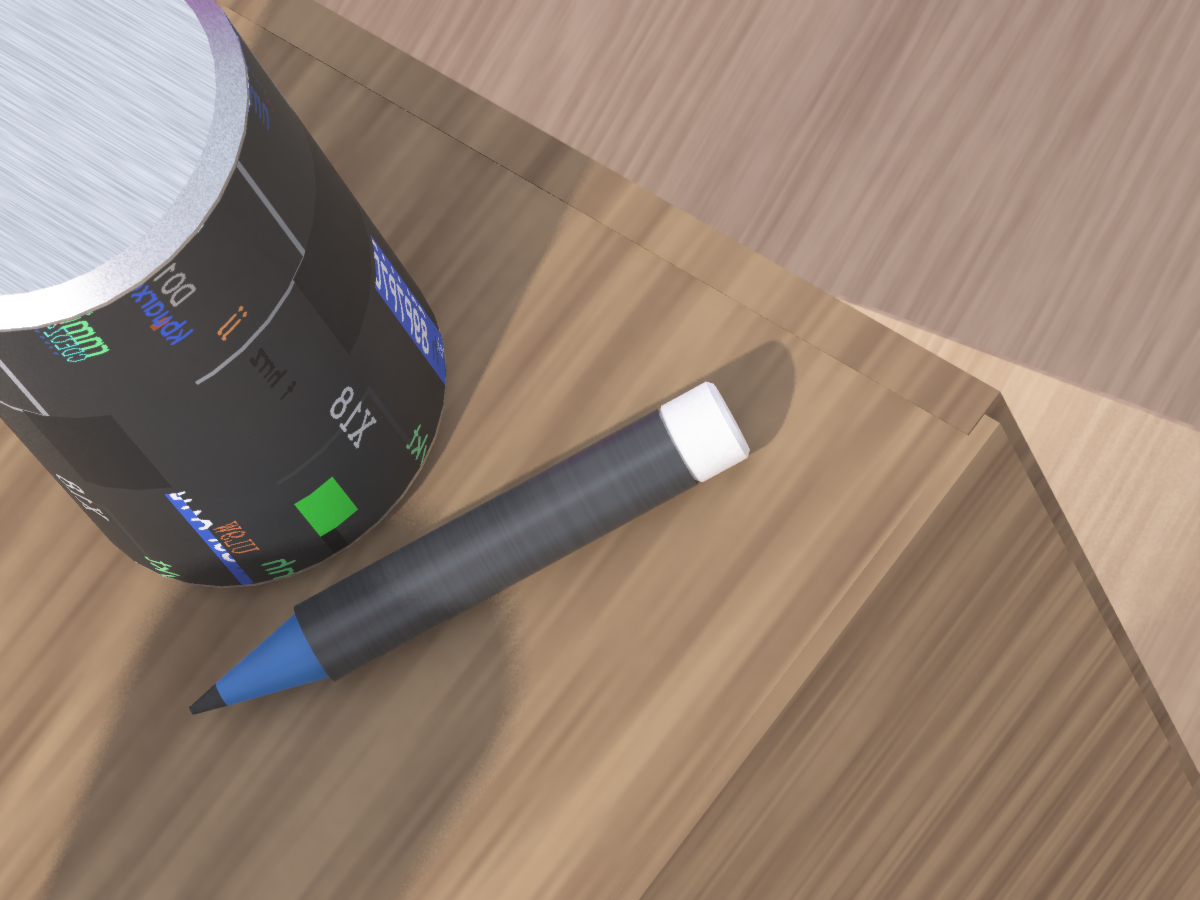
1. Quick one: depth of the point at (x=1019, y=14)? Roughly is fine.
247 cm
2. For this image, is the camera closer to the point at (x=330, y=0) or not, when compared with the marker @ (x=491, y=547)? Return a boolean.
false
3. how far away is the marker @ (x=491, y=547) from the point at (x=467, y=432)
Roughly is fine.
4 cm
